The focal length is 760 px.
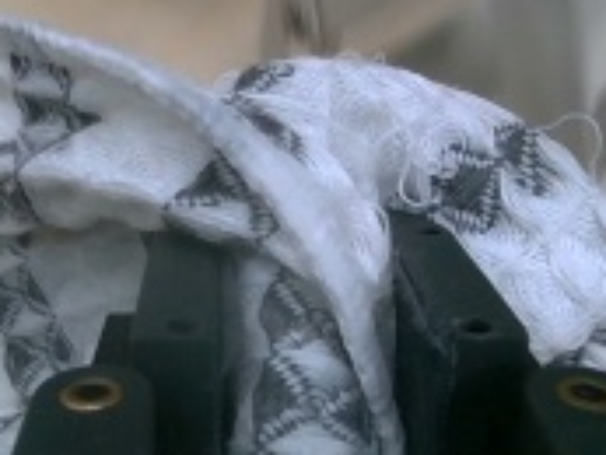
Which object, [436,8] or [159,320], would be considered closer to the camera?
[159,320]

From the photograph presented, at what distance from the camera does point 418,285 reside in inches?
3.45

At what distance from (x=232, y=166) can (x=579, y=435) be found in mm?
49

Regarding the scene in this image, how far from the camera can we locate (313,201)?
92mm

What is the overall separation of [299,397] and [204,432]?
1.2 cm

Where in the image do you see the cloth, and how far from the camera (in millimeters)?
(253,211), 93 millimeters

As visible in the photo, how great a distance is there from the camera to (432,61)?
0.227 m

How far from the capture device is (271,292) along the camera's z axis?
3.58 inches

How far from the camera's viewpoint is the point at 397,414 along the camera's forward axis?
0.090 metres

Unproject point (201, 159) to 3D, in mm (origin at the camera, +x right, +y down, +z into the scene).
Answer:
(-13, -9, 97)

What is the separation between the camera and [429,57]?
22.8cm

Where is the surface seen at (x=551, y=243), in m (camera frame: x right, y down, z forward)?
(0.034, 0.002, 0.108)

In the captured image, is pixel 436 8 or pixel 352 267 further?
pixel 436 8

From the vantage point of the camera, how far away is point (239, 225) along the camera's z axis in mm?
93

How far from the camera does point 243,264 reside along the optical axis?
0.093 metres

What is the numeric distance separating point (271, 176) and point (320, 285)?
1.4 cm
